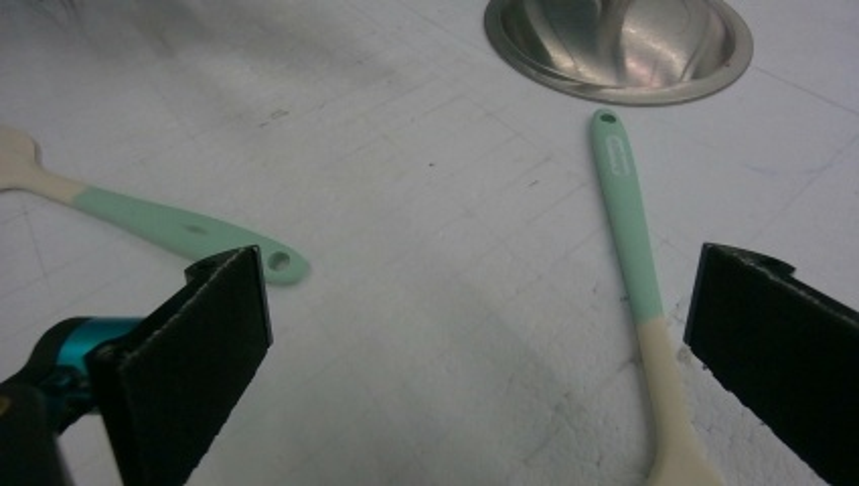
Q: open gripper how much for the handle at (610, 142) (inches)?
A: 0.5
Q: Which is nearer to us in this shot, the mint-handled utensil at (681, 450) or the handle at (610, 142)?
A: mint-handled utensil
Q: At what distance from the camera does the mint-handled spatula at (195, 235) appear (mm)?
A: 162
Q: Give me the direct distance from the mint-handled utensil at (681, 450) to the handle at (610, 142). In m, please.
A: 0.121
